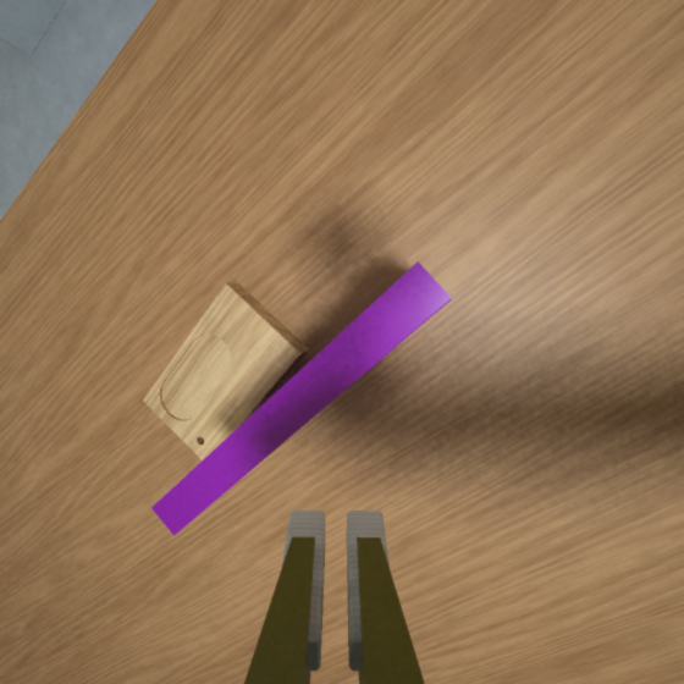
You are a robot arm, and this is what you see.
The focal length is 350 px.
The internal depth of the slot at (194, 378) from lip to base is 0.3 cm.
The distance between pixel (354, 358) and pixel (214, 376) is 22.1 cm.
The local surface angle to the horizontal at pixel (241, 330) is 0 deg.
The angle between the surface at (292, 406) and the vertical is 90 deg.
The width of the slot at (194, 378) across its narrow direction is 4.8 cm.
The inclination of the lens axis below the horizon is 73 deg.
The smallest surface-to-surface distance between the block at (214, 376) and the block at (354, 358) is 1.2 cm.
